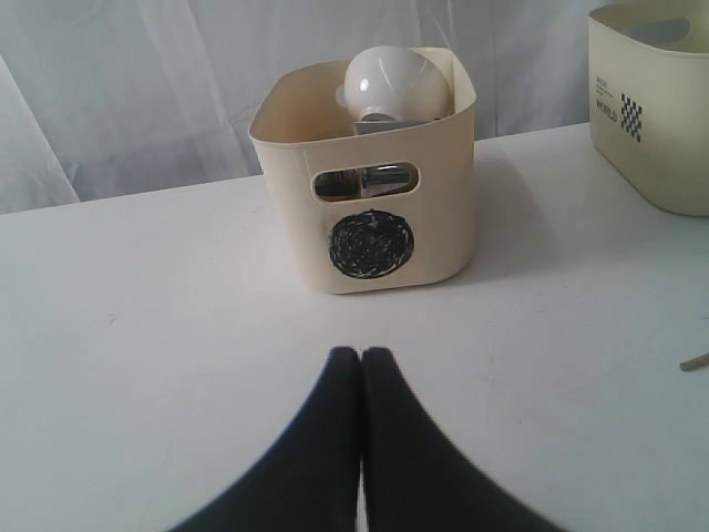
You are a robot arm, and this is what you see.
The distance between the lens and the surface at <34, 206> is 0.84 m.
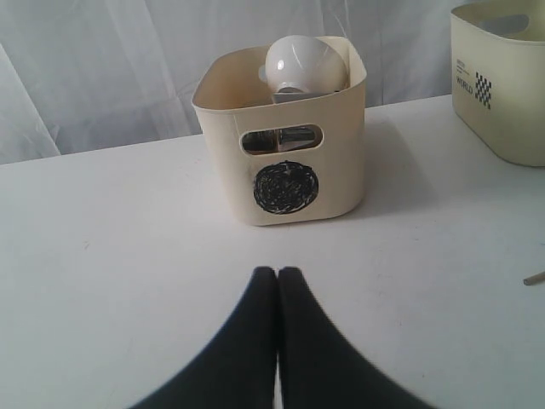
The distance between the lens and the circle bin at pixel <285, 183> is 0.42 m.
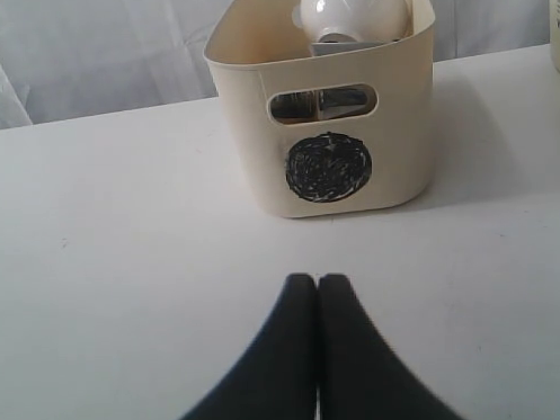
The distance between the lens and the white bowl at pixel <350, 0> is 0.49 m.
